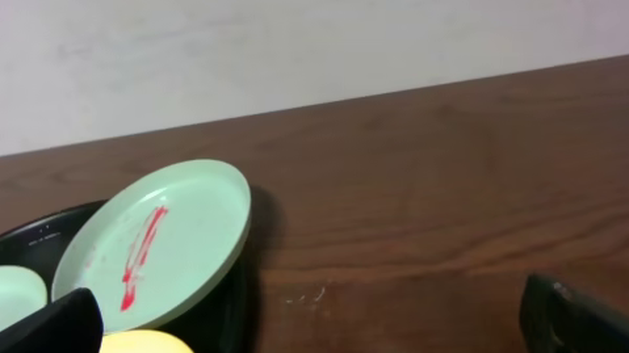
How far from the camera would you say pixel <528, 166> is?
0.411 m
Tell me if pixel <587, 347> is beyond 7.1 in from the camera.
no
